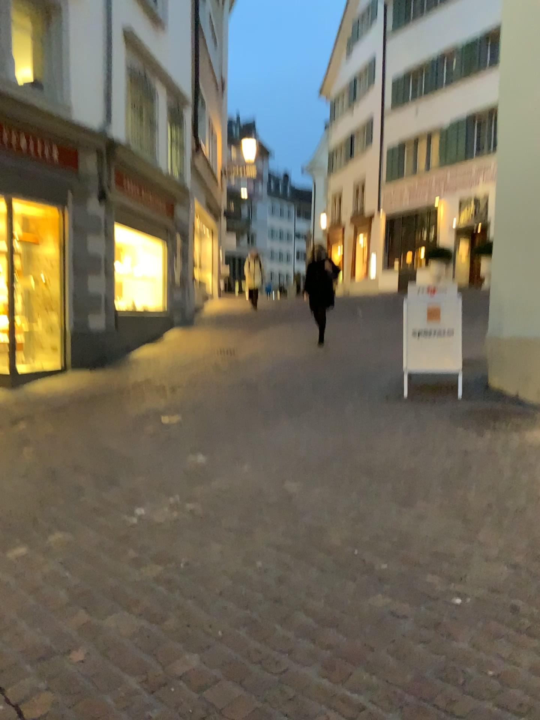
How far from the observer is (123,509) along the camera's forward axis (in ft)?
11.0

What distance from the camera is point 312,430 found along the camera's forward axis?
438 centimetres

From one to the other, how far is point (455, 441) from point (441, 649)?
226 centimetres

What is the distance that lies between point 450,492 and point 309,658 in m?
1.63

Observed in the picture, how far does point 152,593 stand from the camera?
2428 mm

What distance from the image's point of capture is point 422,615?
212cm

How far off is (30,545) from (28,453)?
1652 mm

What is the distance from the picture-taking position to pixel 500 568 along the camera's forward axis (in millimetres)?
2436

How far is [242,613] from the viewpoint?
223 cm

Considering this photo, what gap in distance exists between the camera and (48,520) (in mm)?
3273

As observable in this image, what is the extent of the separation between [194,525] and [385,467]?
1322mm

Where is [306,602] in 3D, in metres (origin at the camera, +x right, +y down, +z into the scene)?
(0.14, 0.95, 2.27)

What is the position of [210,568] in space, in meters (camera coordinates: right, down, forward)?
(-0.25, 0.94, 2.60)

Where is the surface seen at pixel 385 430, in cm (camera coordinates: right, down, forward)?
(84, 57, 430)

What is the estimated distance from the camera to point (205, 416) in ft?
15.9

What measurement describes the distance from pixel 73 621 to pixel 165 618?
0.35 m

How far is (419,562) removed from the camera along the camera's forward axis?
2502 millimetres
